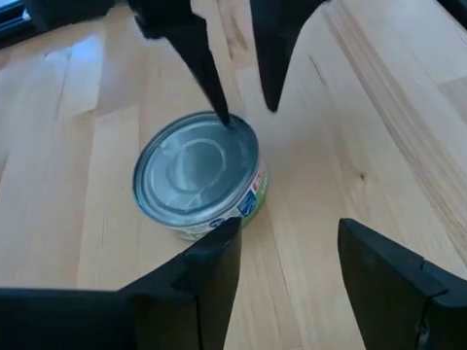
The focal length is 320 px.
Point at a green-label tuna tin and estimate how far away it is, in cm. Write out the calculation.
Location: (198, 173)
Endpoints: (135, 197), (258, 154)
Span in pixels = sqrt((258 - 135)^2 + (197 - 154)^2) = 130 px
Physical span: about 7.8 cm
Depth = focal length * physical span / span in pixels = 320 * 7.8 / 130 = 19.2 cm
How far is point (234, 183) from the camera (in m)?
0.178
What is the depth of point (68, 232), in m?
0.237
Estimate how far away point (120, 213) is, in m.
0.234
